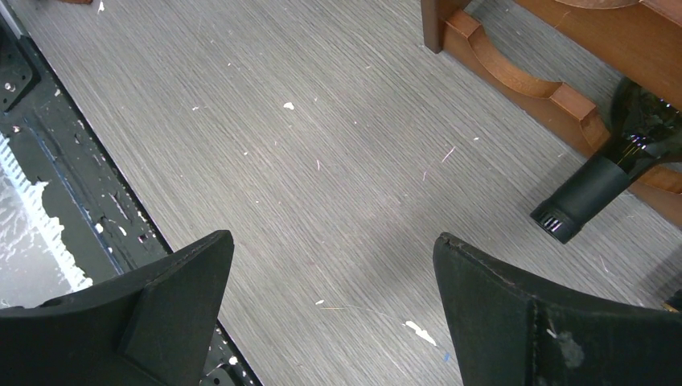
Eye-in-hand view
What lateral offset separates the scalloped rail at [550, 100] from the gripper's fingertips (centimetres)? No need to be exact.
15 centimetres to the right
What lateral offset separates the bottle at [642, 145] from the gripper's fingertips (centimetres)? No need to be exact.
19 centimetres to the right
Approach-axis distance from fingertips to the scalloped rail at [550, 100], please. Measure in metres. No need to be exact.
Around 0.12 metres
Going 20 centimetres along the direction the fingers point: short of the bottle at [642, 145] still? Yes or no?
No
